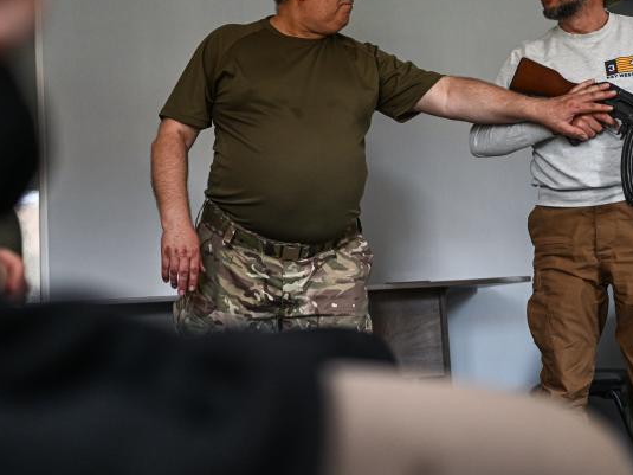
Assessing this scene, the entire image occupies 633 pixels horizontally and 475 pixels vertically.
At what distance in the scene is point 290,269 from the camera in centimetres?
285

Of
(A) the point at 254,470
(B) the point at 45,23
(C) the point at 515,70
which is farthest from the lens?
(B) the point at 45,23

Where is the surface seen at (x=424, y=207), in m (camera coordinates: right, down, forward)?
(0.48, -0.13, 4.96)

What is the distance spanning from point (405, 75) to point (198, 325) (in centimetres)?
91

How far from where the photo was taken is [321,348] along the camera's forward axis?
1.78ft

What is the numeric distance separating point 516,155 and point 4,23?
4.76m

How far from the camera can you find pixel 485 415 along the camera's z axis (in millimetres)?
500

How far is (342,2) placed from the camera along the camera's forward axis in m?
3.11

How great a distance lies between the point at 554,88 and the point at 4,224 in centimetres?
264

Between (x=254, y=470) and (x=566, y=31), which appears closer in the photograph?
(x=254, y=470)

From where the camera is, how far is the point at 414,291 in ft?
14.4

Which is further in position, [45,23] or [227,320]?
[45,23]

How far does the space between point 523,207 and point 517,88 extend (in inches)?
71.4

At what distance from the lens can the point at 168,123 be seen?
3.06 m

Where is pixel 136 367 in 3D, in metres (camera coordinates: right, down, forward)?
(-0.07, 0.05, 0.46)

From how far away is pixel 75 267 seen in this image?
470 cm

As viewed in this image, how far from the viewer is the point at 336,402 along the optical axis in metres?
0.47

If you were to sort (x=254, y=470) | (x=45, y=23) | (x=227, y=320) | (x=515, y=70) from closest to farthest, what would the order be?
(x=254, y=470), (x=227, y=320), (x=515, y=70), (x=45, y=23)

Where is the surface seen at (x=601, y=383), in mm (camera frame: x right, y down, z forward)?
(1067, 544, 4139)

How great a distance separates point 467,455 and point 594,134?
9.08 feet

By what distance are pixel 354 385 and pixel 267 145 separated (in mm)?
2434

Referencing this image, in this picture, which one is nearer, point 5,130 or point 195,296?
point 5,130

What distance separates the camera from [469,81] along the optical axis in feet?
10.4
